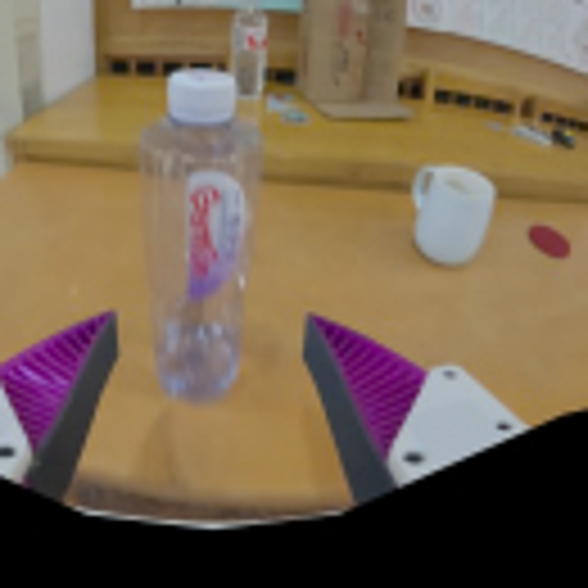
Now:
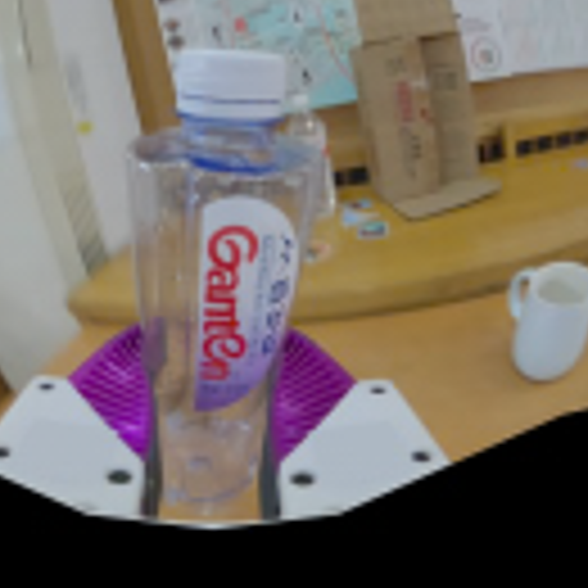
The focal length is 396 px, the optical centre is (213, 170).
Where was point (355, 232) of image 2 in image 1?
[278, 117]
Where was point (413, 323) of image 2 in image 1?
[323, 195]
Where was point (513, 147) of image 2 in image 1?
[432, 92]
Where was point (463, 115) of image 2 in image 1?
[393, 48]
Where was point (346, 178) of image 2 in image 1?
[274, 76]
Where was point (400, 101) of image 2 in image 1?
[340, 18]
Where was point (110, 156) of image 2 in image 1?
[63, 13]
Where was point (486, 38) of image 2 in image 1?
out of view
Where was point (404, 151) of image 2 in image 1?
[334, 61]
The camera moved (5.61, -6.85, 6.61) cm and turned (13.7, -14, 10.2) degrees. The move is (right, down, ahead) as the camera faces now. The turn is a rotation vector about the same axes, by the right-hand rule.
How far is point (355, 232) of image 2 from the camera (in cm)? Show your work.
Match in image 1: (278, 117)
Lens distortion: too large to triangulate
Estimated depth ~ 61.5 cm
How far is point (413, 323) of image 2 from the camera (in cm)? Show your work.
Match in image 1: (323, 195)
Lens distortion: too large to triangulate
Estimated depth ~ 41.4 cm
